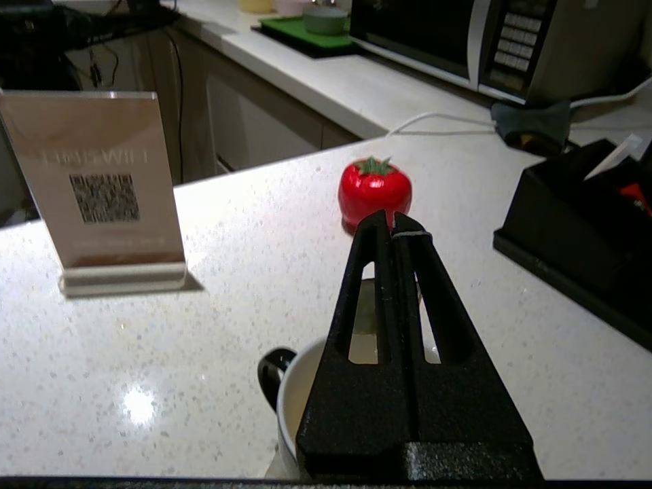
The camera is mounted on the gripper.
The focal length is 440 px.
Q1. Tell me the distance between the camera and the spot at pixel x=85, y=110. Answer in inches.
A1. around 12.5 in

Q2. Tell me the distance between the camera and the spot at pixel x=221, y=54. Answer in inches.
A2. around 46.0 in

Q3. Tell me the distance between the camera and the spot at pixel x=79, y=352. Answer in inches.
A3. around 13.1 in

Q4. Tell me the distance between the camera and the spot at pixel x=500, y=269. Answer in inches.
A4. around 17.1 in

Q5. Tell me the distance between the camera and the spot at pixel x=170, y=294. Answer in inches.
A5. around 15.2 in

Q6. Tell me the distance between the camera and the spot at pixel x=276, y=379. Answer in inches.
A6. around 9.5 in

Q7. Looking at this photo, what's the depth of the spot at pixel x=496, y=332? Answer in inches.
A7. around 14.5 in

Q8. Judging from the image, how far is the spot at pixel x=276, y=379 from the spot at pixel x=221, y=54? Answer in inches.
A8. around 43.9 in

